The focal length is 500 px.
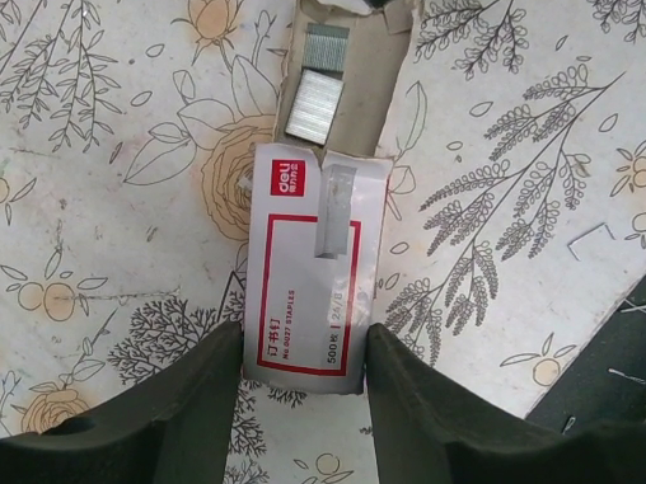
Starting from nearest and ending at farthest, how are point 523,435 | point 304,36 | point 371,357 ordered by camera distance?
point 523,435
point 371,357
point 304,36

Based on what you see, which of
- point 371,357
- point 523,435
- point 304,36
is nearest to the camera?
point 523,435

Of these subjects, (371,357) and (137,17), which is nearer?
(371,357)

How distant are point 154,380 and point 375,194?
0.241 ft

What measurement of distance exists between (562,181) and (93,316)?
15.2 centimetres

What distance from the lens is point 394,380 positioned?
0.101m

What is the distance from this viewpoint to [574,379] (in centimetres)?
16.3

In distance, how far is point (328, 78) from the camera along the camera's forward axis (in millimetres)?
146

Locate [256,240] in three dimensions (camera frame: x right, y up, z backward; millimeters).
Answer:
(-19, 0, -138)

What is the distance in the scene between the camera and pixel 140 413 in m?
0.080

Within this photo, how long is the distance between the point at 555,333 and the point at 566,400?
3.2cm

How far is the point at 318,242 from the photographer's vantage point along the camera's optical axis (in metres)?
0.135

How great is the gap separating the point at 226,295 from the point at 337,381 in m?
0.046

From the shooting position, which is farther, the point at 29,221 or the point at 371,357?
the point at 29,221

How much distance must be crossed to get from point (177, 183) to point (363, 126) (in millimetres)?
60

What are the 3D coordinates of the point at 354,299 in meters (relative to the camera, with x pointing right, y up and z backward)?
(0.008, -0.016, -0.134)

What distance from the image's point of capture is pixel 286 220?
0.136 meters

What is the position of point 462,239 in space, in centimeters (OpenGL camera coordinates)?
(4.2, 0.1, -15.0)

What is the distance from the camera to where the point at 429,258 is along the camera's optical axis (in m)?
0.151

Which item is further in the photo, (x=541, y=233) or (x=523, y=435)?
(x=541, y=233)

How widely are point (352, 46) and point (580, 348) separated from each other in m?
0.113

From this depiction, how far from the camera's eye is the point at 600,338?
0.163 meters

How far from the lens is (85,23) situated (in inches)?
6.25
